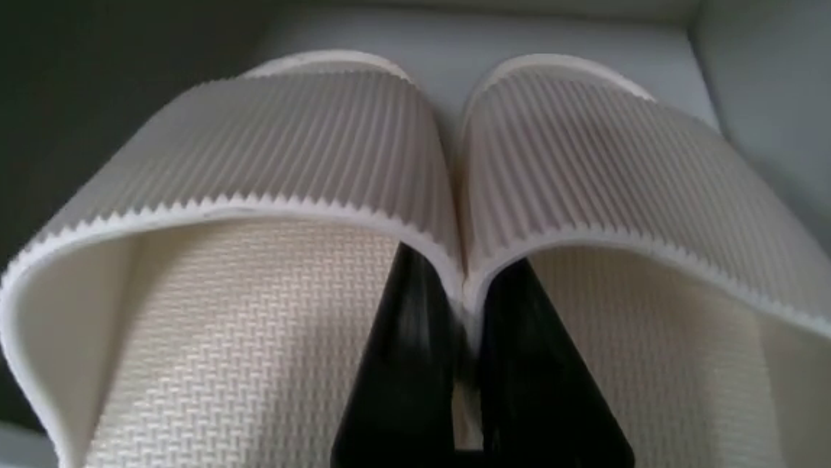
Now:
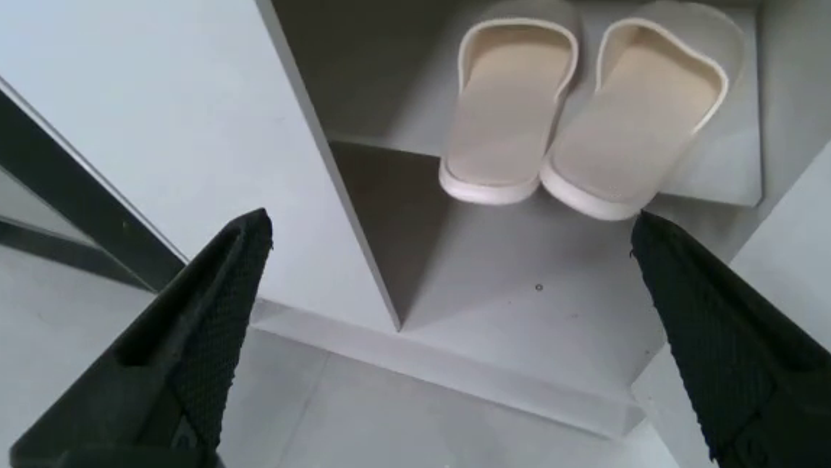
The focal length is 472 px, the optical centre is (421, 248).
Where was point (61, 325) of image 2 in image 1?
out of view
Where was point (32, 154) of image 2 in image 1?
out of view
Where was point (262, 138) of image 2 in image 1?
out of view
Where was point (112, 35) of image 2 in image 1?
out of view
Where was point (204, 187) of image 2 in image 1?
out of view
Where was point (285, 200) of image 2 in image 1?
out of view
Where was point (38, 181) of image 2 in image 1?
out of view
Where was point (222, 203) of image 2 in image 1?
out of view
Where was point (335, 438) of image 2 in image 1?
out of view
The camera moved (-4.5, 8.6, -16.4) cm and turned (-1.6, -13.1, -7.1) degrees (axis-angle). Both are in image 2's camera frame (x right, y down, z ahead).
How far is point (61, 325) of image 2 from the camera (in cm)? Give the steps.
In image 1: out of view, so can't triangulate
Depth by eye ≈ 86.8 cm
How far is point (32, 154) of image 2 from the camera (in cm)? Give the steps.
In image 1: out of view, so can't triangulate
Depth by eye ≈ 53.8 cm
